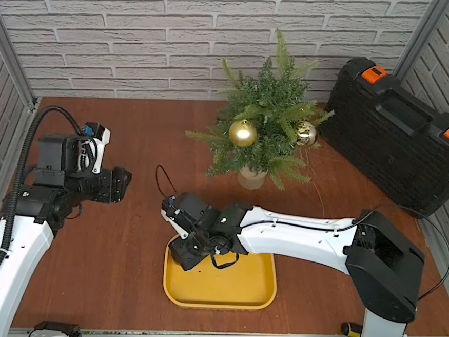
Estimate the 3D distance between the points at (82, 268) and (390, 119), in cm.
81.4
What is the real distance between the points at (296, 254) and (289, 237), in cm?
2.5
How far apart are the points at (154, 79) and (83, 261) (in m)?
0.60
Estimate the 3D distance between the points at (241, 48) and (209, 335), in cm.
77.9
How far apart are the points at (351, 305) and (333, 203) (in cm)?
26.0
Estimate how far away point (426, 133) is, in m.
0.81
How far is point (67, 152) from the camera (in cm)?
59.9
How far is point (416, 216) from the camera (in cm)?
95.3
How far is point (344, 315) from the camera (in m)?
0.82
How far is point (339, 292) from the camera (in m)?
0.85
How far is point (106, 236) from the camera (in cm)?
93.5
